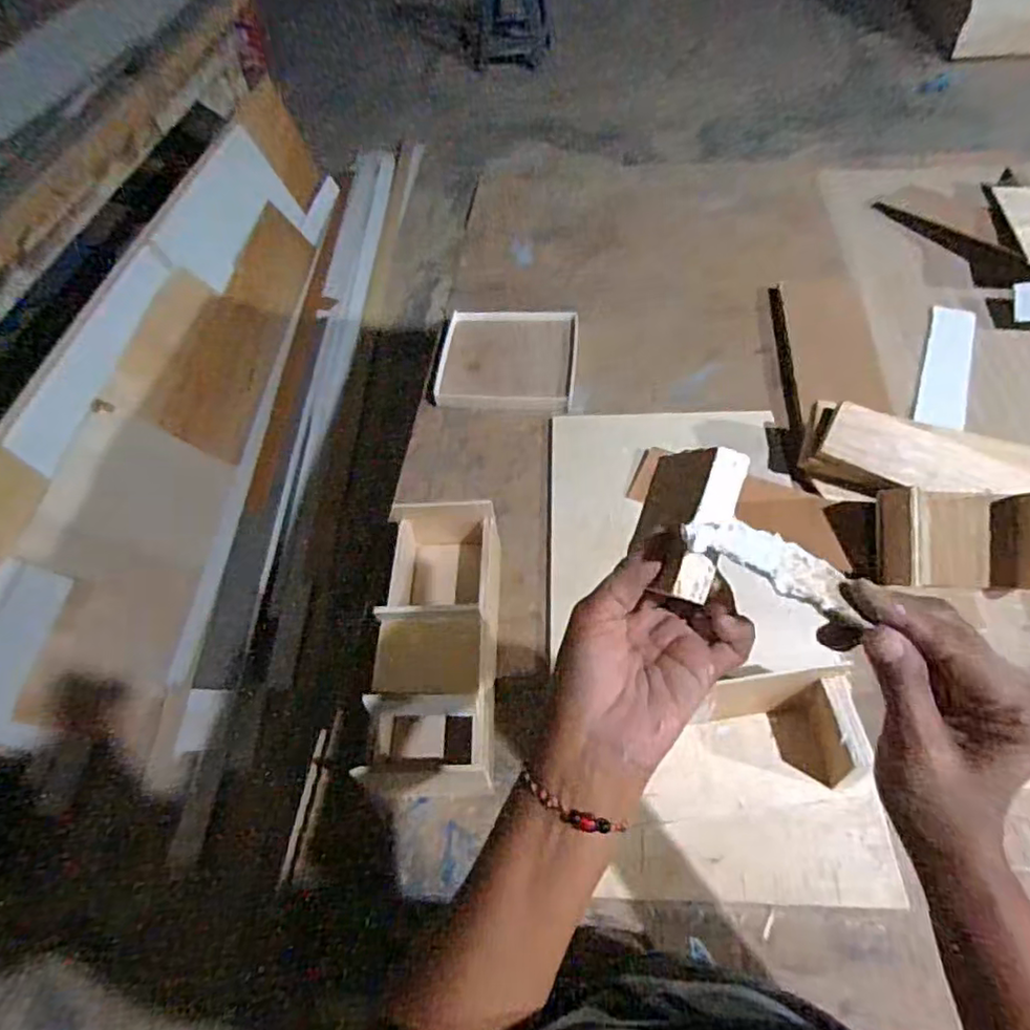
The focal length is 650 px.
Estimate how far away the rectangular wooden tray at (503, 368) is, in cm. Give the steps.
Opposite edges: (437, 361), (576, 361)
Real size: about 18.0 cm
Apparent size = 576 - 437 = 139 px
Depth = focal length * real size / apparent size = 650 * 18.0 / 139 = 84.2 cm
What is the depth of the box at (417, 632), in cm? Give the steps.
Opposite edges: (432, 502), (421, 797)
Real size: about 26.4 cm
Apparent size = sqrt((432 - 421)^2 + (797 - 502)^2) = 295 px
Depth = focal length * real size / apparent size = 650 * 26.4 / 295 = 58.2 cm
